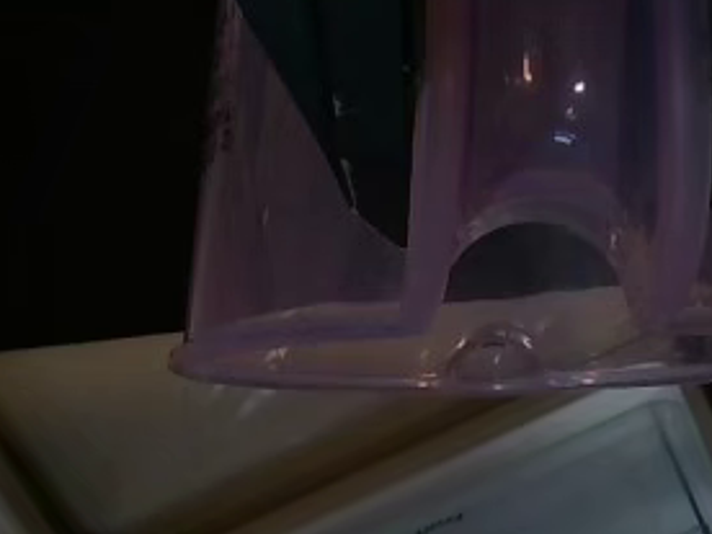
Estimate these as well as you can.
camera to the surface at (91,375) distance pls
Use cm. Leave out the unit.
76.0
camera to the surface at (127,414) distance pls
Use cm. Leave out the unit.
76.4
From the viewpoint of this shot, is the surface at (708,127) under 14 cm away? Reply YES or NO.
YES
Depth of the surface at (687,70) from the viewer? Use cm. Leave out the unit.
8.2
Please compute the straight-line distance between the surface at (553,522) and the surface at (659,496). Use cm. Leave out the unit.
6.5
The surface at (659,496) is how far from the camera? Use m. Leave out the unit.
0.549
